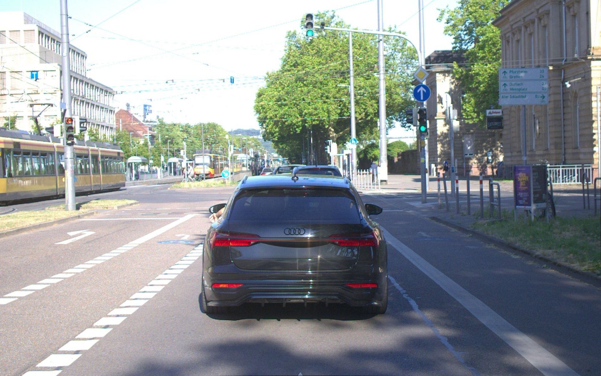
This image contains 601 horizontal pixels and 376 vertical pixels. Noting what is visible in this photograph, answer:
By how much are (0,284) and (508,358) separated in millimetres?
7369

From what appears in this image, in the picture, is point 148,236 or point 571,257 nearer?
point 571,257

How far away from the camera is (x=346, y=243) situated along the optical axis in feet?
32.0

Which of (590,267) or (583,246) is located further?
(583,246)

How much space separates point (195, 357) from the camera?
27.4 feet

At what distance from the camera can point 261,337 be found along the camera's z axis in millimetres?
9404

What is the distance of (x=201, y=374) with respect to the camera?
305 inches

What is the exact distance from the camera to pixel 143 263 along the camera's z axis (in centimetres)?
1650

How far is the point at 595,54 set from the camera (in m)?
49.7

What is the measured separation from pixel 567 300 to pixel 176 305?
4.34 meters

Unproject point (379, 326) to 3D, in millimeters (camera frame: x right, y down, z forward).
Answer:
(762, 1325, 10071)

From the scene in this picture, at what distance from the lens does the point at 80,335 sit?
31.6 ft

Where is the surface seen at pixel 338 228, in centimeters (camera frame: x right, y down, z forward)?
(37, 40, 981)

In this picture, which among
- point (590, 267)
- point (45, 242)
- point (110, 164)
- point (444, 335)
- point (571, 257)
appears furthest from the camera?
point (110, 164)

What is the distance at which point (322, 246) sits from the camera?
391 inches

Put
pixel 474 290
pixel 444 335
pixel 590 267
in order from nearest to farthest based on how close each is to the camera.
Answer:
pixel 444 335
pixel 474 290
pixel 590 267

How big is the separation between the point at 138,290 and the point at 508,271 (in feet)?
17.5

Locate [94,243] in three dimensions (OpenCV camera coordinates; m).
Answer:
(-3.87, 1.11, 20.35)

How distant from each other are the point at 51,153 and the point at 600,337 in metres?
46.1

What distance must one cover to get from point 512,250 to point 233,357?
10828 millimetres

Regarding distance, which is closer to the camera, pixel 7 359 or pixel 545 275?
pixel 7 359

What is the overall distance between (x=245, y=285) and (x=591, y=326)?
327cm

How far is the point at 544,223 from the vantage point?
21405 millimetres
